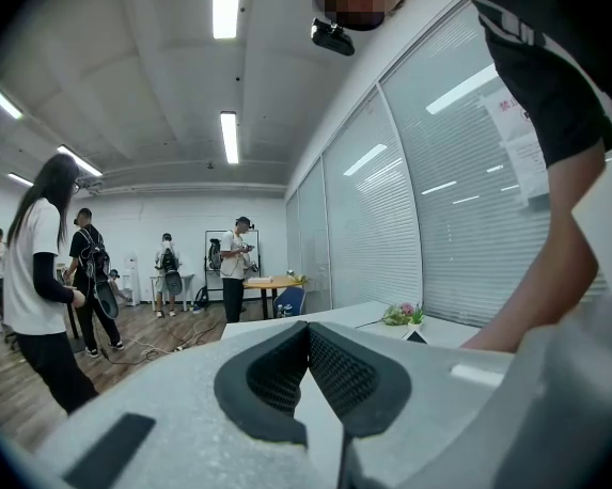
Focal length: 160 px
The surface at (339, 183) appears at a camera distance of 62.8 inches.
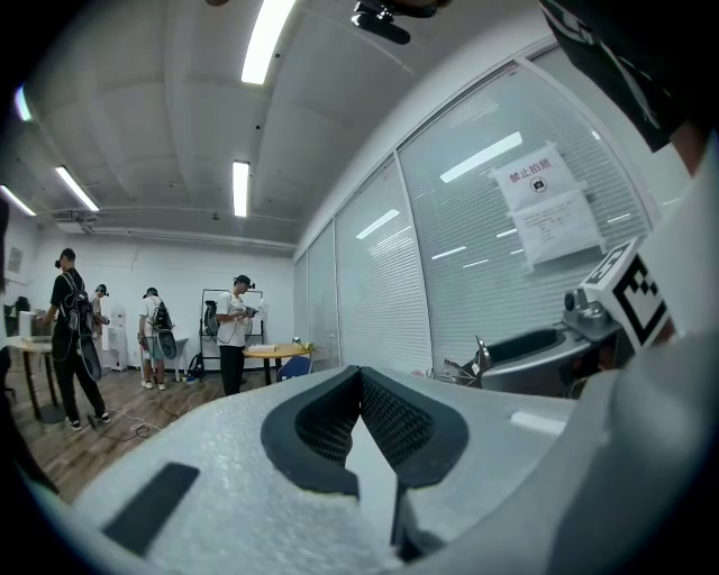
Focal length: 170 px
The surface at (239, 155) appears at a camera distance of 80.5 inches.
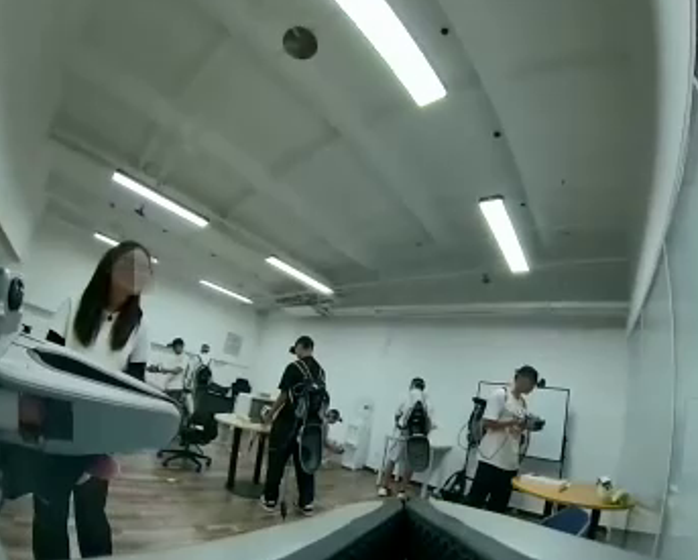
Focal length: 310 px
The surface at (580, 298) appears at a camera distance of 139.3 inches.
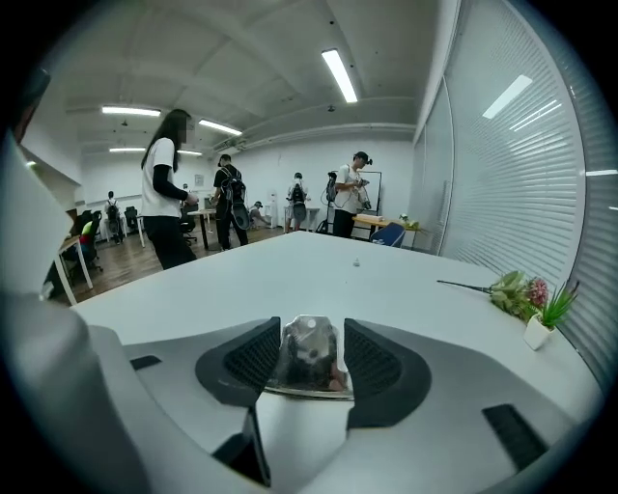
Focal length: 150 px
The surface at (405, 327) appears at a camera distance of 7.0 inches.
